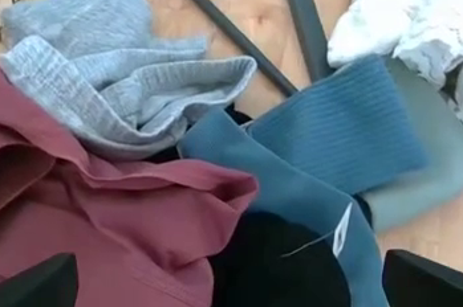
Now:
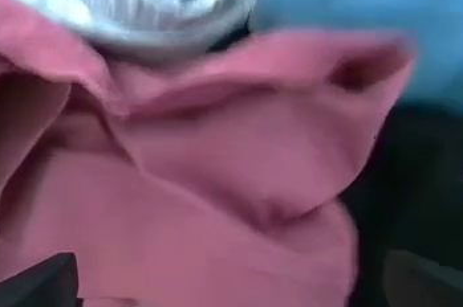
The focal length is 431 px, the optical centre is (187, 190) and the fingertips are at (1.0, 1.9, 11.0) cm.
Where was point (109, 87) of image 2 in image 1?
[88, 170]
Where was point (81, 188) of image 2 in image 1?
[44, 231]
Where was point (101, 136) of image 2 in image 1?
[65, 198]
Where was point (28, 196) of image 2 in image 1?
out of view
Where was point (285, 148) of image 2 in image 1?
[185, 223]
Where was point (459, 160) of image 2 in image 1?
[278, 248]
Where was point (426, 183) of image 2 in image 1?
[259, 258]
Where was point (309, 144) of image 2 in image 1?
[199, 224]
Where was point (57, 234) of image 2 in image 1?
[19, 261]
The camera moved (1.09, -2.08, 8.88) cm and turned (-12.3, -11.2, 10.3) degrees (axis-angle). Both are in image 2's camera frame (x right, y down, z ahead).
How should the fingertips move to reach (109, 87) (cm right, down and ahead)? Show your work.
In image 1: (88, 170)
Lens distortion: small
Corrected for the turn = (88, 170) rotated by (12.3, 11.2, -10.3) degrees = (162, 88)
Parallax in x = 162 - 109 = 53 px
Pixels from centre = 162 - 187 = -25 px
Depth = (focal length · move right - pixels from centre · move ahead) / parallax = (431 · 1.09 - (-25) · 8.88) / 53 = (469.79 - (-222)) / 53 = 691.79 / 53 = 13.1 cm
Right of the camera = (x - centre x) · depth / focal length = (109 - 187) · 13.1 / 431 = -2.4 cm
Down from the camera = (y - centre y) · depth / focal length = (87 - 190) · 13.1 / 431 = -3.1 cm
Offset = (right, down, depth) - fingertips = (-2.4, -3.1, 13.1) - (1.0, 1.9, 11.0) = (-3.4, -5.0, 2.1) cm
Between the fingers? no
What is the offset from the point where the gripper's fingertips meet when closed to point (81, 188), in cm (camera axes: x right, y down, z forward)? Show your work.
In image 1: (44, 231)
Lens distortion: small
Corrected for the turn = (44, 231) rotated by (12.3, 11.2, -10.3) degrees = (134, 155)
Parallax in x = 134 - 81 = 53 px
Pixels from centre = 134 - 187 = -53 px
Depth = (focal length · move right - pixels from centre · move ahead) / parallax = (431 · 1.09 - (-53) · 8.88) / 53 = (469.79 - (-470.64)) / 53 = 940.43 / 53 = 17.7 cm
Right of the camera = (x - centre x) · depth / focal length = (81 - 187) · 17.7 / 431 = -4.4 cm
Down from the camera = (y - centre y) · depth / focal length = (188 - 190) · 17.7 / 431 = -0.1 cm
Offset = (right, down, depth) - fingertips = (-4.4, -0.1, 17.7) - (1.0, 1.9, 11.0) = (-5.4, -2.0, 6.7) cm
Between the fingers? no
